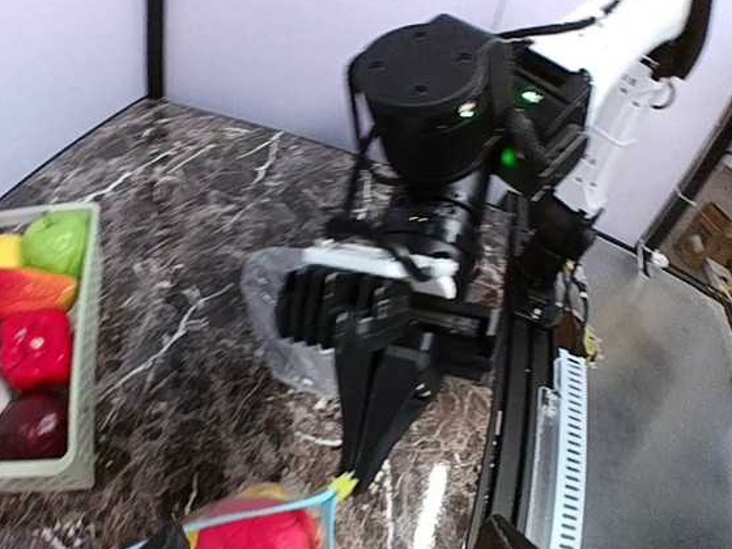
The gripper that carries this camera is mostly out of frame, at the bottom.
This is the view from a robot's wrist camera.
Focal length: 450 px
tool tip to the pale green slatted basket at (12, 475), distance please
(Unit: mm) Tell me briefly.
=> I estimate 270 millimetres.
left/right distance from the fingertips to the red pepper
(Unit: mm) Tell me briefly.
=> My estimate is 238 millimetres to the left.
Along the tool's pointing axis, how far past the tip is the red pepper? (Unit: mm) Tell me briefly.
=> 210 millimetres ahead.
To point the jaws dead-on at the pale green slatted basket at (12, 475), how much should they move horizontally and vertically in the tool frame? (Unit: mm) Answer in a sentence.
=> It's 218 millimetres to the left and 116 millimetres down in the gripper's frame.
